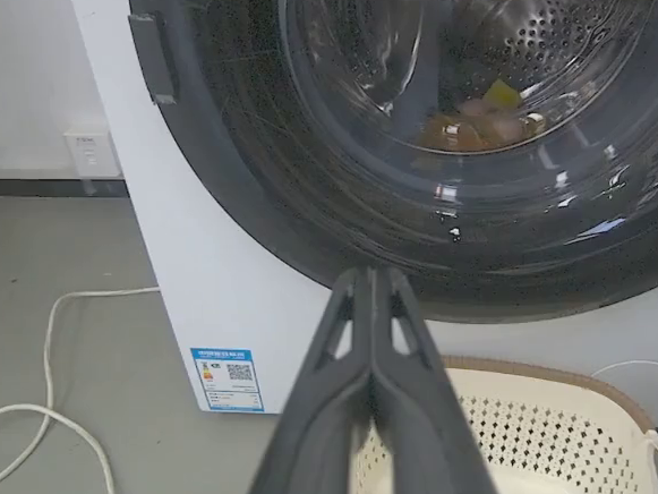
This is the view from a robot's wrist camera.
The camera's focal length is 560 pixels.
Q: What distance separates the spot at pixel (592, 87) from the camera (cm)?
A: 42.7 centimeters
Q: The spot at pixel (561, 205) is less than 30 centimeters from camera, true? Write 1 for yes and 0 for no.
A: 0
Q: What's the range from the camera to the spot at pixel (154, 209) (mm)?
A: 522 millimeters
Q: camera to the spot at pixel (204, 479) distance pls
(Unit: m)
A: 0.656 meters
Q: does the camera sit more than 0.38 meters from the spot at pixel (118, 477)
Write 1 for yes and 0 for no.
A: 1
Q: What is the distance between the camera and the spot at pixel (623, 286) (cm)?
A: 44.3 centimeters
